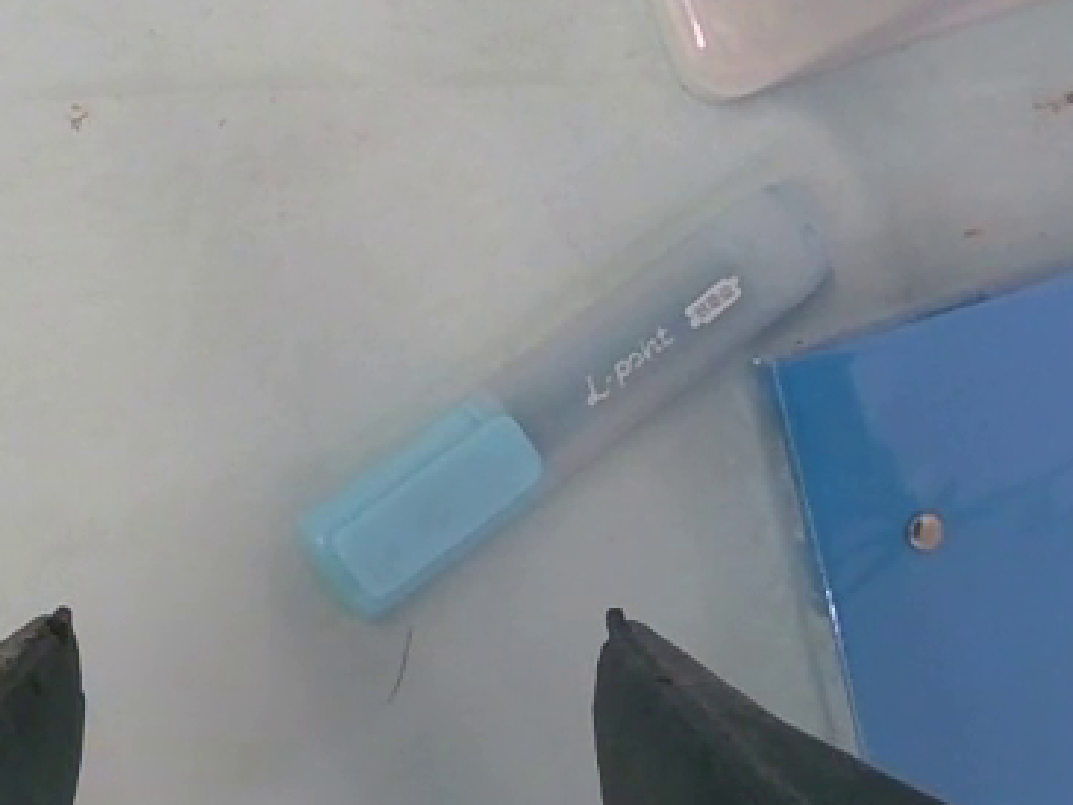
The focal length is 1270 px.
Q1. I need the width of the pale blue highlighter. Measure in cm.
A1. 2.3 cm

